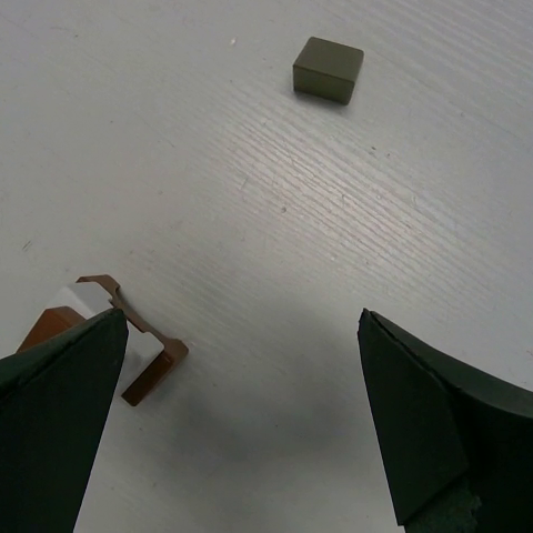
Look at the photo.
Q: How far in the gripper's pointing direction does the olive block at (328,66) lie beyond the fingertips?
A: Roughly 118 mm
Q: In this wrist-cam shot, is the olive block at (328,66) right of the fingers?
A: Yep
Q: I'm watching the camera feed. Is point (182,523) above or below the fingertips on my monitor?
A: Below
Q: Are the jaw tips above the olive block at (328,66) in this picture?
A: Nope
